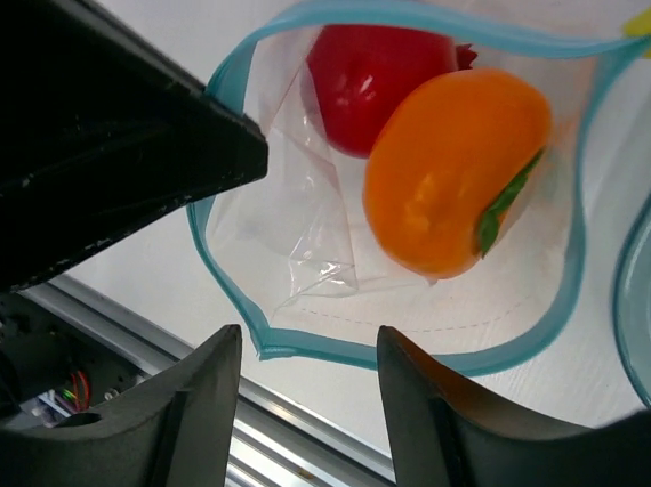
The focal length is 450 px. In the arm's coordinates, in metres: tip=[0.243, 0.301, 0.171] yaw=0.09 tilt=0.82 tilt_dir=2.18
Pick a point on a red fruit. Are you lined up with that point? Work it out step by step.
Red fruit: at (366, 67)
Where the gripper would land, going straight down: (425, 269)
Offset right in the image ≈ -0.007 m
Offset up in the image ≈ 0.101 m
Image right, in the arm's axes = (cos(yaw), sin(yaw)) = (cos(0.09), sin(0.09)) = (0.996, 0.090)
Image up, in the arm's axes = (-sin(yaw), cos(yaw)) = (-0.090, 0.996)
Move = offset right * image right + offset up * image up = -0.007 * (0.996, 0.090) + 0.101 * (-0.090, 0.996) = (-0.016, 0.100) m
New position = tip + move = (0.243, 0.301) + (-0.016, 0.100) = (0.227, 0.401) m
Length of the move = sqrt((-0.016)^2 + 0.100^2) = 0.101 m
Lined up (within 0.02 m)? 0.101 >= 0.02, so no
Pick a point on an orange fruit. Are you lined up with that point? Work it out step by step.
Orange fruit: at (453, 154)
Where the gripper would land, going straight down: (425, 269)
Offset right in the image ≈ 0.037 m
Offset up in the image ≈ 0.060 m
Image right, in the arm's axes = (cos(yaw), sin(yaw)) = (cos(0.09), sin(0.09)) = (0.996, 0.090)
Image up, in the arm's axes = (-sin(yaw), cos(yaw)) = (-0.090, 0.996)
Move = offset right * image right + offset up * image up = 0.037 * (0.996, 0.090) + 0.060 * (-0.090, 0.996) = (0.031, 0.063) m
New position = tip + move = (0.243, 0.301) + (0.031, 0.063) = (0.274, 0.364) m
Length of the move = sqrt(0.031^2 + 0.063^2) = 0.070 m
Lined up (within 0.02 m)? 0.070 >= 0.02, so no
